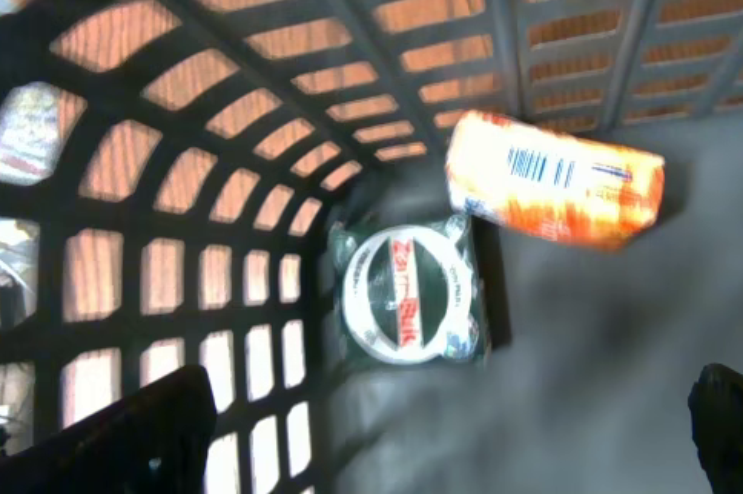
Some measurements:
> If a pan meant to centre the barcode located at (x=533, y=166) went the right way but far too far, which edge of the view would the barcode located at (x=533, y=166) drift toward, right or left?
left
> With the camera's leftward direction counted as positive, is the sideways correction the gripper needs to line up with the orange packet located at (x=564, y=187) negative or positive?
negative
